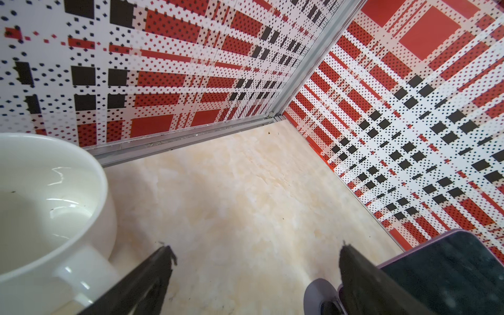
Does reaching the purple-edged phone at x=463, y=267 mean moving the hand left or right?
Right
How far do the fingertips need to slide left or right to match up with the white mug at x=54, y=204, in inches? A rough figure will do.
7 inches to the left
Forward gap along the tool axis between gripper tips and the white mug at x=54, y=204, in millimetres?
55 millimetres
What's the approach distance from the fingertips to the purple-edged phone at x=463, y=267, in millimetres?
43 millimetres
